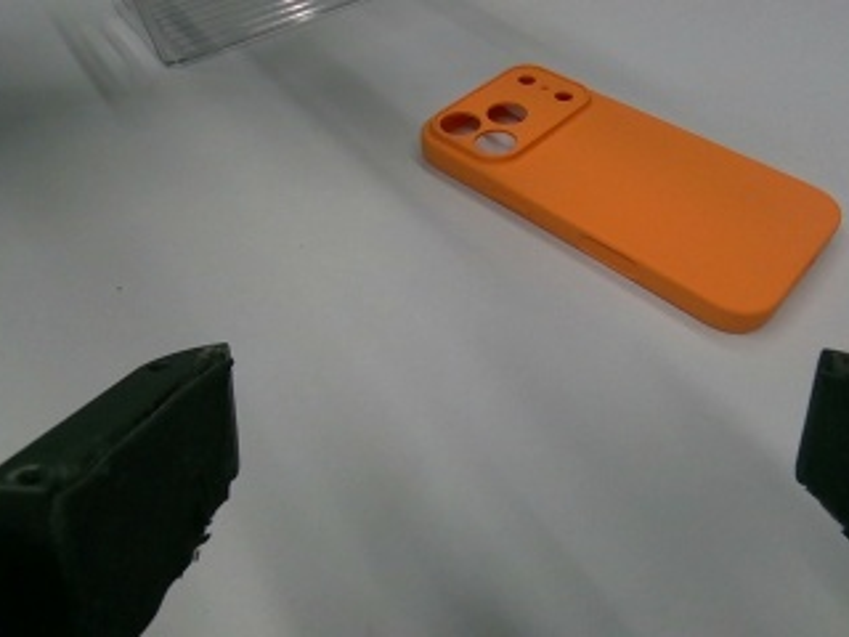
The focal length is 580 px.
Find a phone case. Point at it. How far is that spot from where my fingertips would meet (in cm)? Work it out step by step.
Where the fingertips would meet: pixel (505, 352), depth ≈ 11.2 cm
Phone case: pixel (632, 187), depth ≈ 21.1 cm
Ahead = object depth - fingertip depth = 21.1 - 11.2 = 9.9 cm
Right of the fingertips ≈ 5.5 cm
Down from the fingertips ≈ -5.4 cm
Total distance = sqrt(ahead^2 + right^2 + down^2) = sqrt(9.9^2 + 5.5^2 + (-5.4)^2) = 12.5 cm
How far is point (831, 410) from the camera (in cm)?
7.7
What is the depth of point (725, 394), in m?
0.171
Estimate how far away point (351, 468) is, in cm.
16.2
